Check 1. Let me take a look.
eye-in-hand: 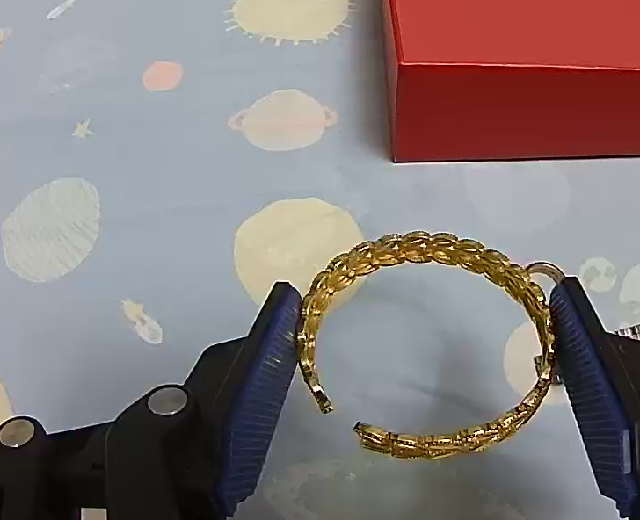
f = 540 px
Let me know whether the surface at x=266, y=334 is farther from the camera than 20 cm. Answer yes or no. No
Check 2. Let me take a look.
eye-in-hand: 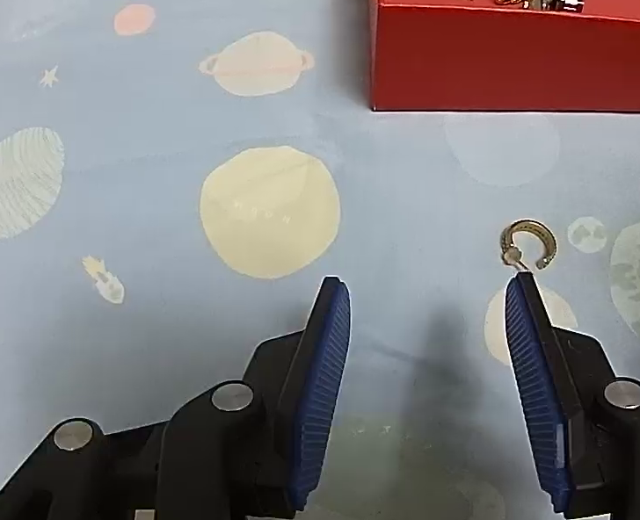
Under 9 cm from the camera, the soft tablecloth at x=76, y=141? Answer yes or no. No
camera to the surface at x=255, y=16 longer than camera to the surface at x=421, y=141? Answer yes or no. Yes
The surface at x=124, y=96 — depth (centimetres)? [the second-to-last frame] 23.2 cm
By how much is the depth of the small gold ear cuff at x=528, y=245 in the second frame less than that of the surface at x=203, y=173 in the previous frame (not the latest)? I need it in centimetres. 4.2 cm
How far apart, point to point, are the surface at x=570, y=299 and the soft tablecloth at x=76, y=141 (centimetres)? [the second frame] 18.2 cm
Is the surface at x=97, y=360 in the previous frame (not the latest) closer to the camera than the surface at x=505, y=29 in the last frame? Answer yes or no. No
